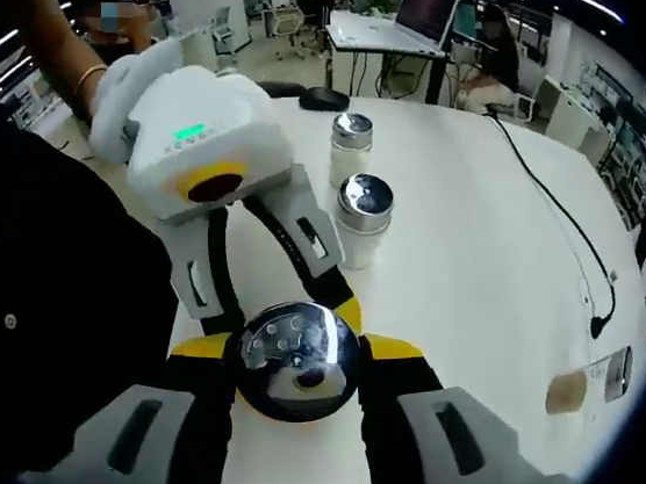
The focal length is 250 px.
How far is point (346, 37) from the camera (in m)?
0.453
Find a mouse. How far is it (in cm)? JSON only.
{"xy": [318, 99], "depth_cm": 41.9}
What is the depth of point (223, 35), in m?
2.822
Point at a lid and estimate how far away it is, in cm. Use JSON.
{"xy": [365, 195], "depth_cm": 17.8}
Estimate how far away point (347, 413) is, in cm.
15.8
